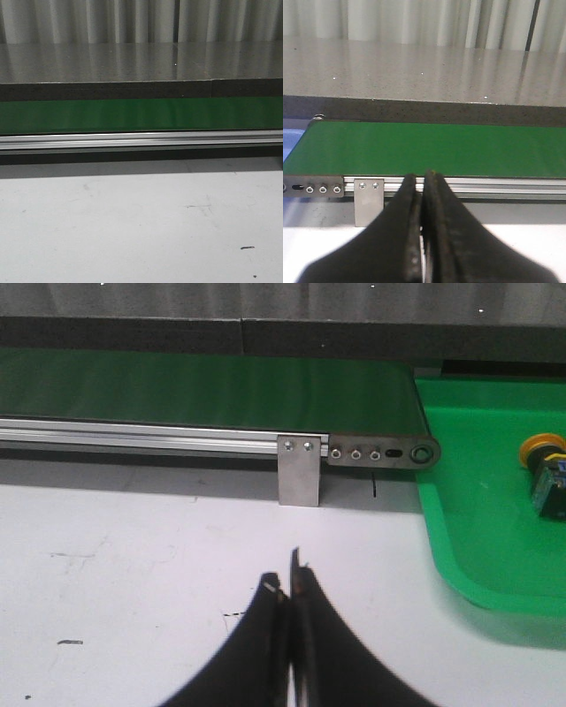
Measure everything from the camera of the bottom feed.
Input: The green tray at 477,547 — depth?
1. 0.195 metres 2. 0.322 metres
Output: 2
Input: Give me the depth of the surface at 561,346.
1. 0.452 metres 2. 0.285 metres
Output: 1
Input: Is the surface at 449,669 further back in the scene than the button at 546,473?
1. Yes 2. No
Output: 2
